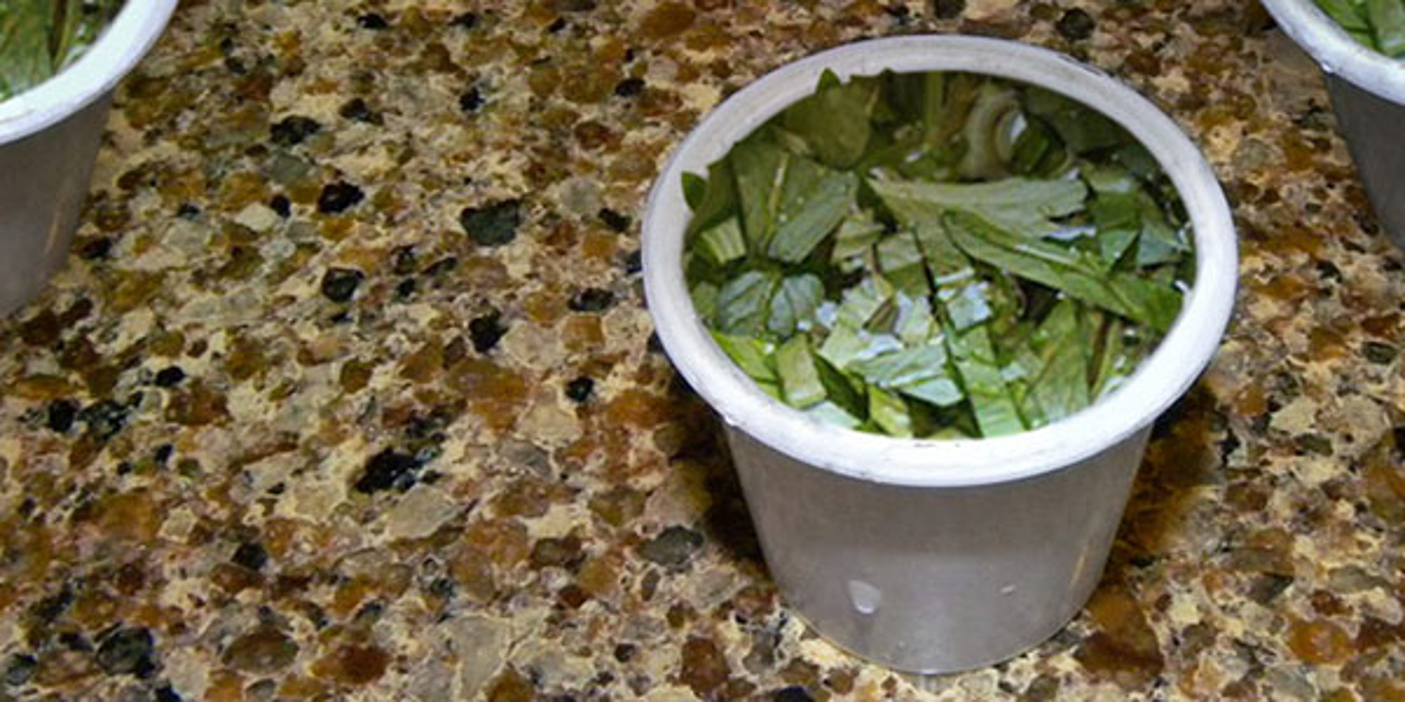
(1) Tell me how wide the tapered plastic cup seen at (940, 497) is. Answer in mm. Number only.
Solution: 55
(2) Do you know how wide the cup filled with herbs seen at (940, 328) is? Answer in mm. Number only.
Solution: 50
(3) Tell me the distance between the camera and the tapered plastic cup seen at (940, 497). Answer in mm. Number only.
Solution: 279
